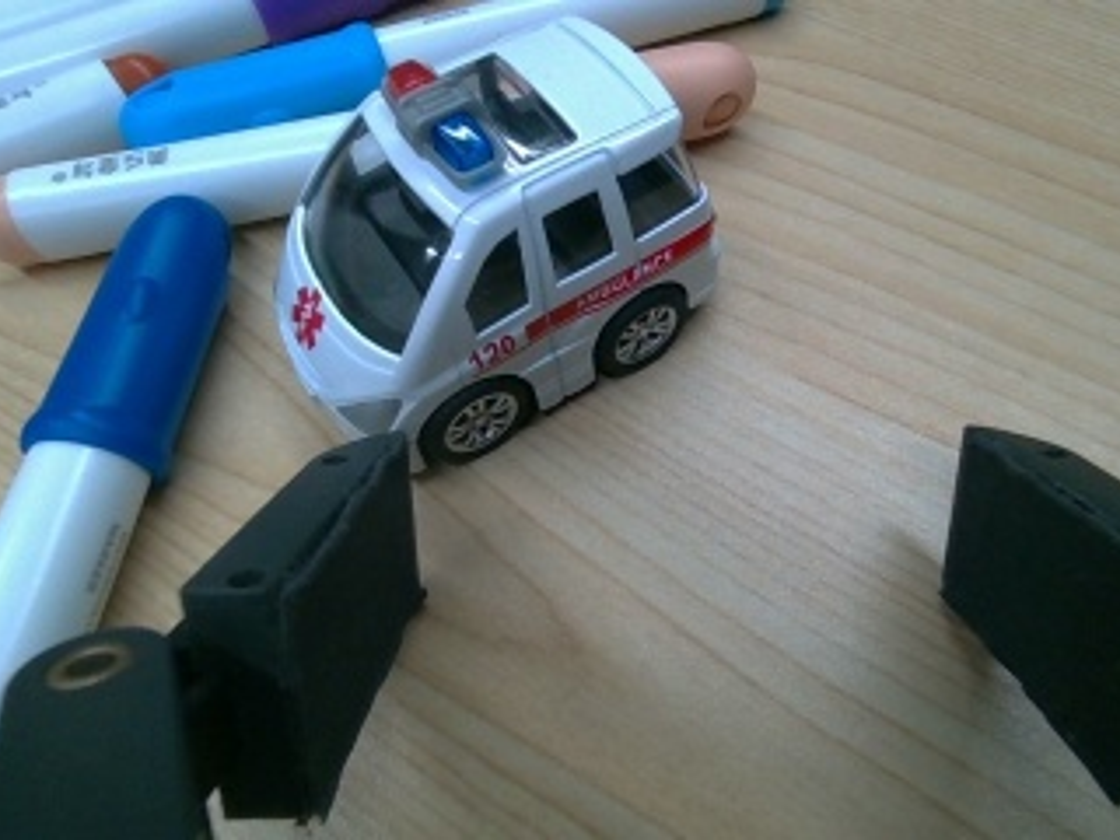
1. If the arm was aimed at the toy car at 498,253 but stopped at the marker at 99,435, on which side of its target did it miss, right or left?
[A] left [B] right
A
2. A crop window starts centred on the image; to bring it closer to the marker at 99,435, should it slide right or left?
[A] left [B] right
A
